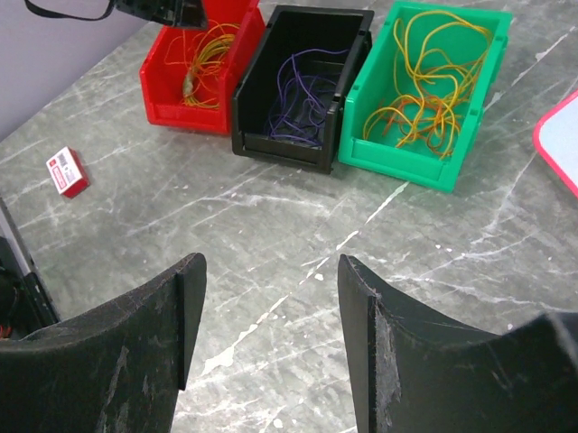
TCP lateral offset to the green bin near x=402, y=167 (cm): right by 12.1
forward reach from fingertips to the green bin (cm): 20.6
